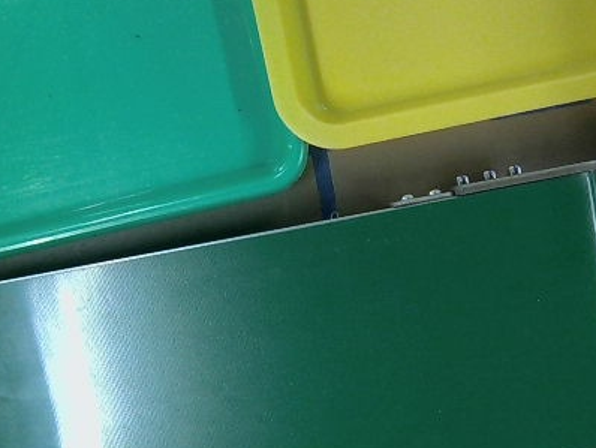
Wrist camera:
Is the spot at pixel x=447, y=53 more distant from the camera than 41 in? no
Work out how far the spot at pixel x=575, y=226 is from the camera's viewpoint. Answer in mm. 358
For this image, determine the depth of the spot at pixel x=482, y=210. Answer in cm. 36.2
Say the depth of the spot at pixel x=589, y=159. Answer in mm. 422
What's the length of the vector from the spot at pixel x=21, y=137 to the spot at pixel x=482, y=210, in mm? 284
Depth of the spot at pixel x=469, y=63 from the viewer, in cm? 42.5
